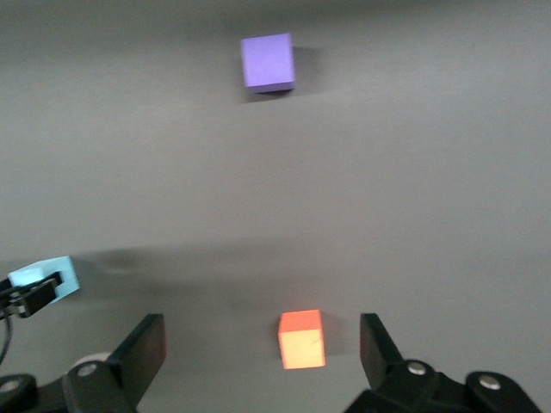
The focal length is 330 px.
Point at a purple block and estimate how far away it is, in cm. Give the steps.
Location: (267, 56)
Opposite edges: (243, 66), (293, 61)
Size in pixels = sqrt((293 - 243)**2 + (66 - 61)**2) = 50 px
Physical size ~ 6.5 cm
Distance = focal length * physical size / size in pixels = 330 * 6.5 / 50 = 42.9 cm
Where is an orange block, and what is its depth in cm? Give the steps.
Location: (301, 333)
Opposite edges: (298, 312), (303, 367)
Size in pixels = sqrt((303 - 298)**2 + (367 - 312)**2) = 55 px
Physical size ~ 8.3 cm
Distance = focal length * physical size / size in pixels = 330 * 8.3 / 55 = 49.8 cm
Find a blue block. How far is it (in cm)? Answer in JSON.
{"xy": [37, 271], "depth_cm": 51.6}
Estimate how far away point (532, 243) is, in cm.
50.0
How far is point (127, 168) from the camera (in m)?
0.532
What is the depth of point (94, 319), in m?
0.591
